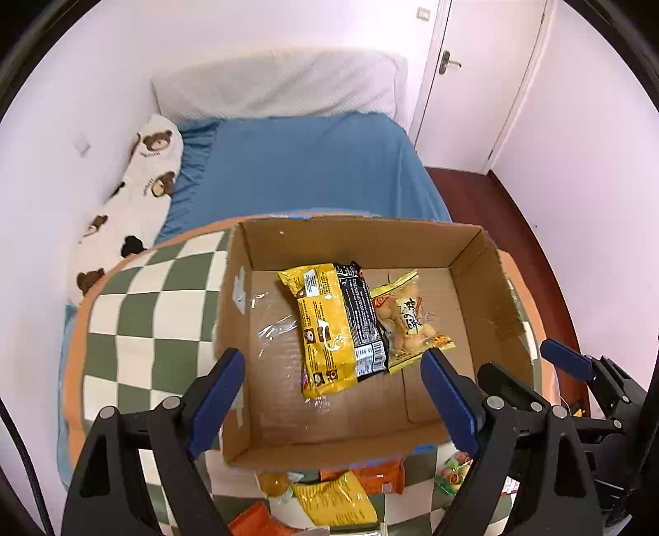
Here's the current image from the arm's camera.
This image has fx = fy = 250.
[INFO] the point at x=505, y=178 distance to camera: 1663 millimeters
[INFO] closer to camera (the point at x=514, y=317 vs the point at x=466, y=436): The point at x=466, y=436
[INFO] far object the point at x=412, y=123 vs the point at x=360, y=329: The point at x=412, y=123
